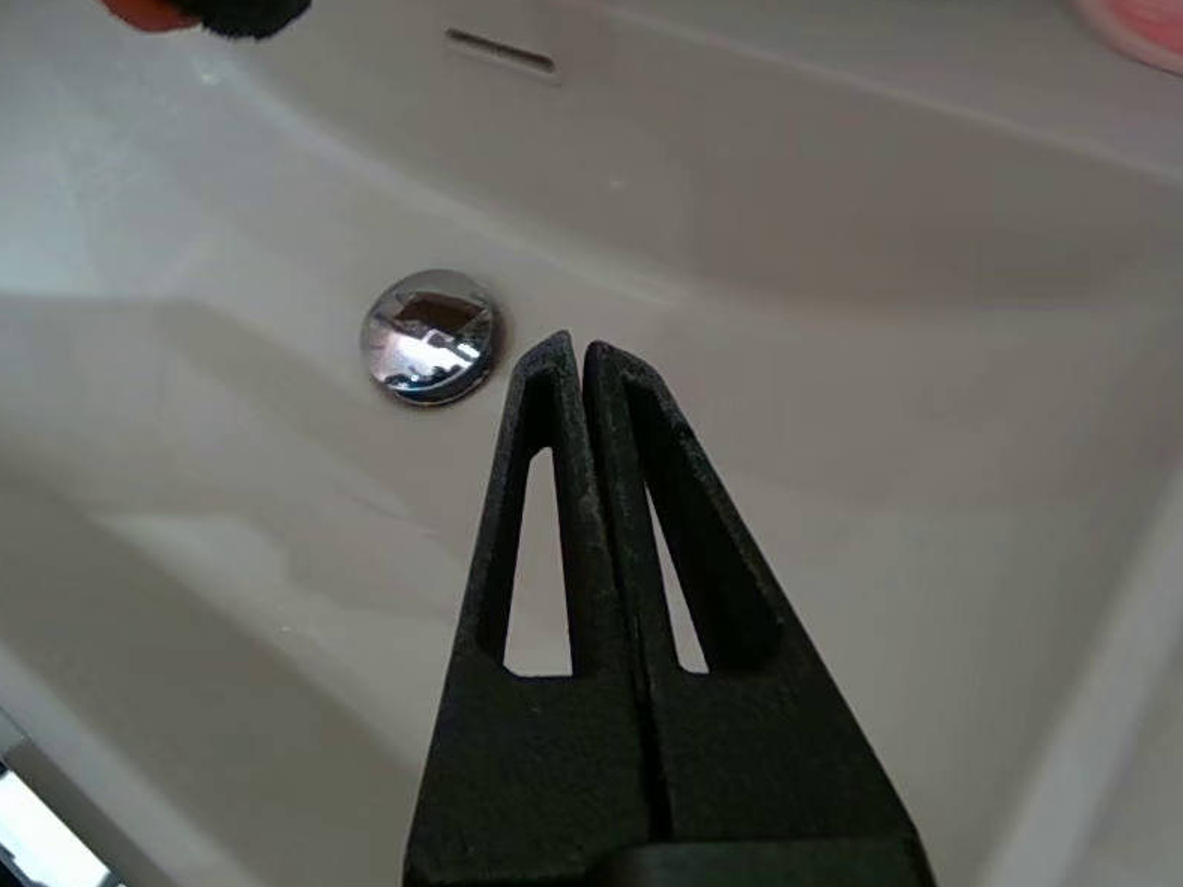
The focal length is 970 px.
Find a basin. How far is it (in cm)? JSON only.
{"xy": [9, 329], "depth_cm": 53.3}
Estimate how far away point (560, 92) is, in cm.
41.2
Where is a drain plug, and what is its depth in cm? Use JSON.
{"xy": [430, 339], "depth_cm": 47.1}
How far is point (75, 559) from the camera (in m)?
0.427
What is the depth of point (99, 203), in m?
0.552
